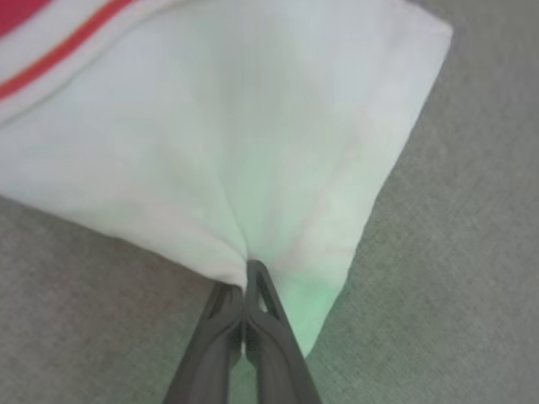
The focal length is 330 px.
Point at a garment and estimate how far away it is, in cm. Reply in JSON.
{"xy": [185, 111], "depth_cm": 9.3}
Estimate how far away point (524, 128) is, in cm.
15.5
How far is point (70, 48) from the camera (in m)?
0.08
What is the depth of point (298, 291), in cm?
10.7
